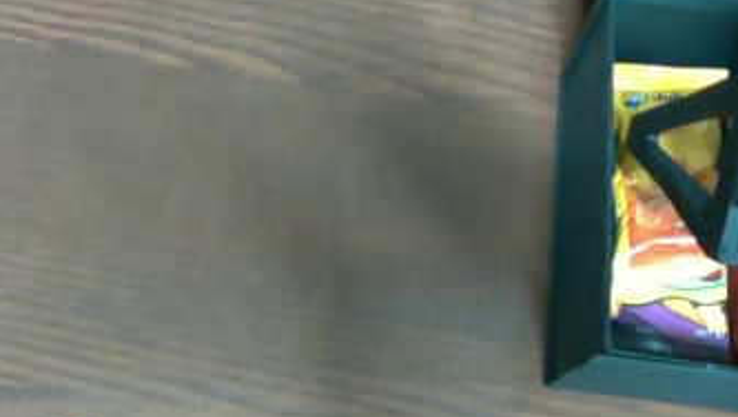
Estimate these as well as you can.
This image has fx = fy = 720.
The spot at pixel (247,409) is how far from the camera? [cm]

I'd estimate 34.1 cm.

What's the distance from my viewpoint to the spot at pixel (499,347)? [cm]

Maybe 35.4 cm.

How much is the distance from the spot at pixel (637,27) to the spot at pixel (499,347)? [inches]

The distance is about 6.9 in.

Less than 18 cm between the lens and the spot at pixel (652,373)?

no

